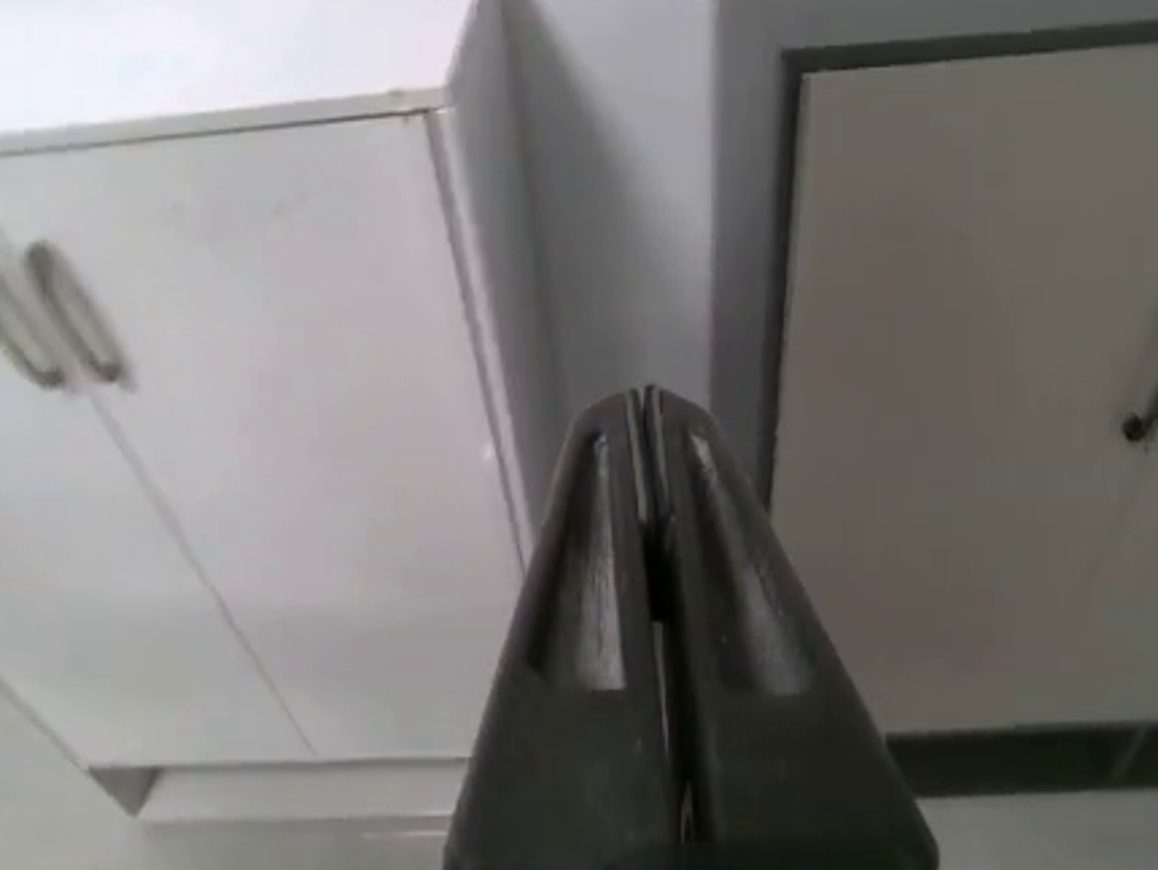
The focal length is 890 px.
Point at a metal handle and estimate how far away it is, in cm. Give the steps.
Pixel: (74, 311)
Endpoints: (31, 248), (119, 380)
Size in the image = √((119 - 31)² + (380 - 248)²) = 159 px
Physical size ≈ 11.5 cm
Distance from the camera = focal length × physical size / size in the image = 890 × 11.5 / 159 = 64.4 cm
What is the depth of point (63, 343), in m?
0.646
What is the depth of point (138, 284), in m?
0.603
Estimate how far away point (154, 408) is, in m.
0.696
